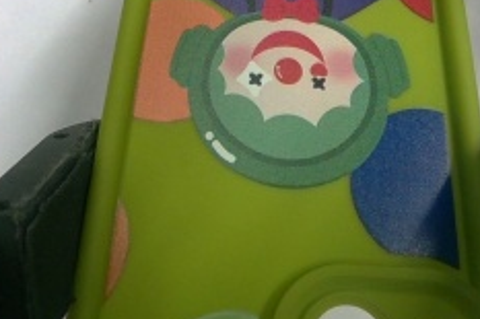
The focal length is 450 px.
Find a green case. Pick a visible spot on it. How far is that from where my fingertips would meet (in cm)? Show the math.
Where the fingertips would meet: at (279, 147), depth ≈ 11.4 cm
Green case: at (291, 245), depth ≈ 7.5 cm
Ahead = object depth − fingertip depth = 7.5 − 11.4 = -3.9 cm
Right of the fingertips ≈ -0.1 cm
Down from the fingertips ≈ 1.4 cm
Total distance = √(ahead² + right² + down²) = √((-3.9)² + (-0.1)² + 1.4²) = 4.1 cm
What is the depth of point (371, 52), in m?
0.084
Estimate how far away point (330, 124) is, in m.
0.080
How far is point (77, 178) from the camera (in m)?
0.075
